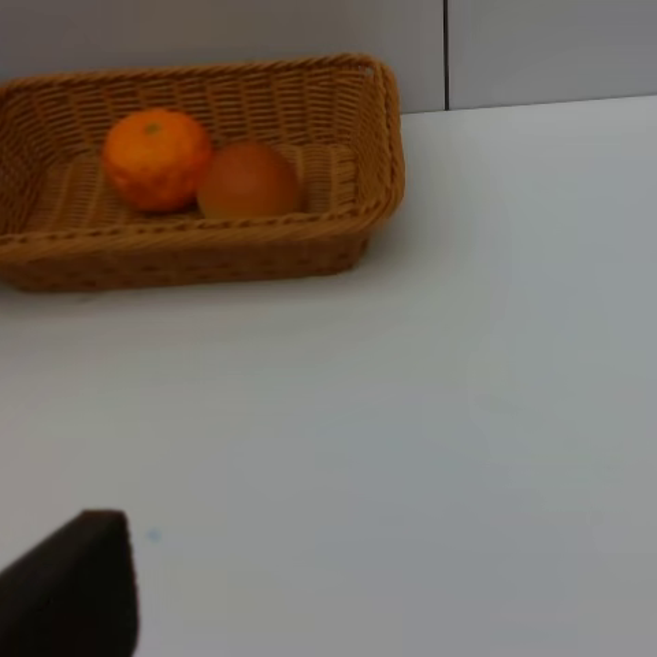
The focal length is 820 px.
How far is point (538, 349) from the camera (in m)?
0.496
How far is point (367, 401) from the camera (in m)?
0.477
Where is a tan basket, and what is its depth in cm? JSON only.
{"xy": [330, 108], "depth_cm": 62.6}
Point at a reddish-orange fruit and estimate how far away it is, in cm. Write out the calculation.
Position in the image: (158, 151)
Edge pixels: (134, 207), (173, 111)
Apparent size = sqrt((173 - 134)**2 + (207 - 111)**2) = 104 px
Physical size ~ 7.1 cm
Distance = focal length * physical size / apparent size = 820 * 7.1 / 104 = 56.0 cm
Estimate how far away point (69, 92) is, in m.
0.610
